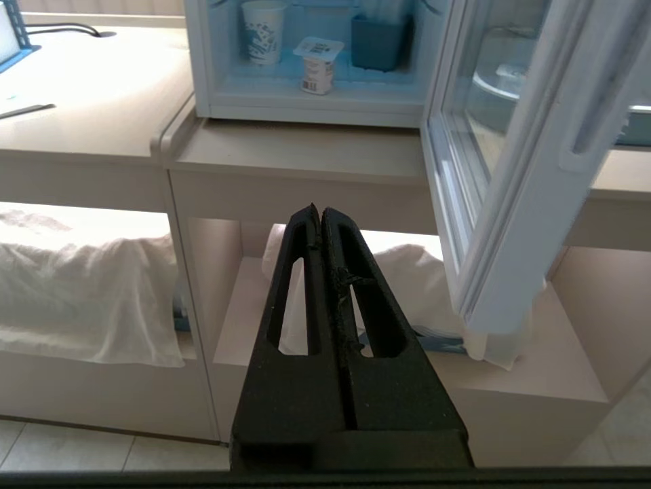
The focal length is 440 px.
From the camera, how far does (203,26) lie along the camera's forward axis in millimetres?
588

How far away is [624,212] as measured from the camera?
0.625m

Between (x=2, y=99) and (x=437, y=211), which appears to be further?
(x=2, y=99)

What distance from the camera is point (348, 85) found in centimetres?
69.1

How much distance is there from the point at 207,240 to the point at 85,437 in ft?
2.561

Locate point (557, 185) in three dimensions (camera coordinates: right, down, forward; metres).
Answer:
(0.144, -0.037, 0.287)

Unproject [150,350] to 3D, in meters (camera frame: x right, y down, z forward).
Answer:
(-0.380, 0.228, 0.909)

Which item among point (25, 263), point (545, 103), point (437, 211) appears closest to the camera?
point (545, 103)

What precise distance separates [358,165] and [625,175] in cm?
36.3

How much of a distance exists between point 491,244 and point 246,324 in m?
0.756

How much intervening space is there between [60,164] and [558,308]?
1.097m

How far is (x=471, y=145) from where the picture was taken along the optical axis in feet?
1.695

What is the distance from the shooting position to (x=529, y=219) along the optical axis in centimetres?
30.4

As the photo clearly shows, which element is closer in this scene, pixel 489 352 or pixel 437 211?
pixel 437 211

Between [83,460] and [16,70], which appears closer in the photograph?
[16,70]

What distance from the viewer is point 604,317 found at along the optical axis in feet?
3.125

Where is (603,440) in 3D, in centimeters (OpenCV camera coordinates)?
(78.2, 55.5, 130.7)

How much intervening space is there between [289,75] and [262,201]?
9.07 inches

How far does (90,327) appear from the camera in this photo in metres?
0.926

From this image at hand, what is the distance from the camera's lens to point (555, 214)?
30.1 centimetres

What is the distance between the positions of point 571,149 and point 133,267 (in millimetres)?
820

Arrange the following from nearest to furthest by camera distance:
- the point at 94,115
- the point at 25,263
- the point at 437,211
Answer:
the point at 437,211, the point at 94,115, the point at 25,263

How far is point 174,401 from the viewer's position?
1028 millimetres
